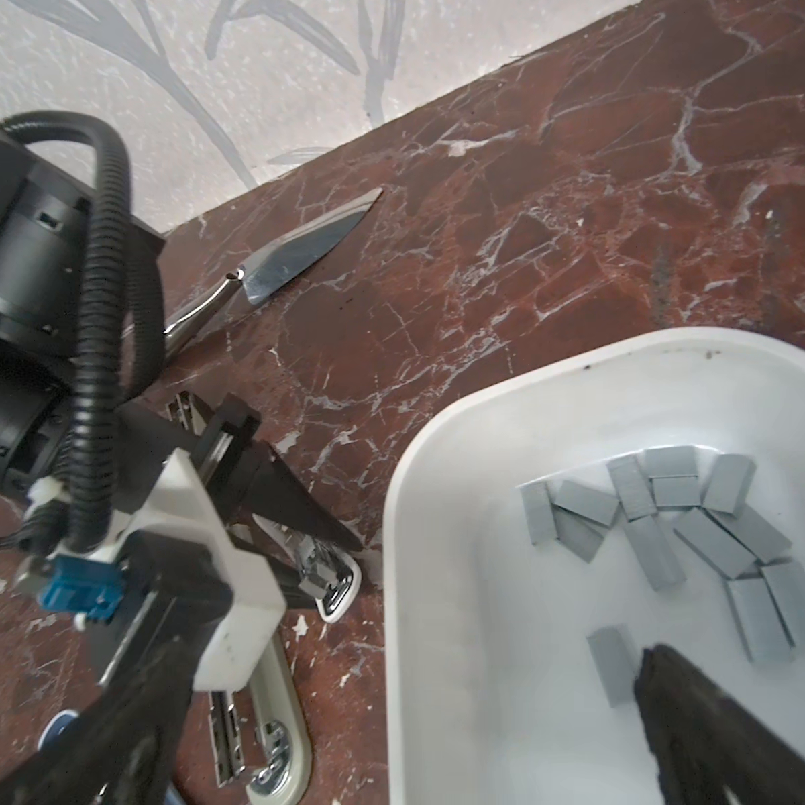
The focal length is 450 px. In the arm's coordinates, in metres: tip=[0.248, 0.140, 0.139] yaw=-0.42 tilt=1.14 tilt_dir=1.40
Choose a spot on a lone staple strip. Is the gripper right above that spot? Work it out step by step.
Lone staple strip: at (612, 663)
Going straight down, the gripper lands at: (545, 702)
Error right in the image ~ 0.029 m
Error up in the image ~ 0.012 m
Image right, in the arm's axes = (cos(yaw), sin(yaw)) = (cos(-0.42), sin(-0.42)) = (0.913, -0.408)
Image up, in the arm's axes = (-sin(yaw), cos(yaw)) = (0.408, 0.913)
Move = error right * image right + error up * image up = 0.029 * (0.913, -0.408) + 0.012 * (0.408, 0.913) = (0.031, -0.001) m
Goal = tip + move = (0.248, 0.140) + (0.031, -0.001) = (0.279, 0.139) m
Distance to move = sqrt(0.031**2 + (-0.001)**2) = 0.031 m
Lined up (within 0.02 m)? 0.031 >= 0.02, so no
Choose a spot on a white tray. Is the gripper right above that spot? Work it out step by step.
White tray: at (408, 530)
Going straight down, the gripper lands at: (545, 702)
Error right in the image ~ -0.035 m
Error up in the image ~ 0.056 m
Image right, in the arm's axes = (cos(yaw), sin(yaw)) = (cos(-0.42), sin(-0.42)) = (0.913, -0.408)
Image up, in the arm's axes = (-sin(yaw), cos(yaw)) = (0.408, 0.913)
Move = error right * image right + error up * image up = -0.035 * (0.913, -0.408) + 0.056 * (0.408, 0.913) = (-0.009, 0.065) m
Goal = tip + move = (0.248, 0.140) + (-0.009, 0.065) = (0.239, 0.205) m
Distance to move = sqrt((-0.009)**2 + 0.065**2) = 0.066 m
Lined up (within 0.02 m)? 0.066 >= 0.02, so no
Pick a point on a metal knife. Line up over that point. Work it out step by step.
Metal knife: at (302, 243)
Going straight down, the gripper lands at: (545, 702)
Error right in the image ~ -0.166 m
Error up in the image ~ 0.356 m
Image right, in the arm's axes = (cos(yaw), sin(yaw)) = (cos(-0.42), sin(-0.42)) = (0.913, -0.408)
Image up, in the arm's axes = (-sin(yaw), cos(yaw)) = (0.408, 0.913)
Move = error right * image right + error up * image up = -0.166 * (0.913, -0.408) + 0.356 * (0.408, 0.913) = (-0.006, 0.393) m
Goal = tip + move = (0.248, 0.140) + (-0.006, 0.393) = (0.242, 0.533) m
Distance to move = sqrt((-0.006)**2 + 0.393**2) = 0.393 m
Lined up before moving (within 0.02 m)? 0.393 >= 0.02, so no
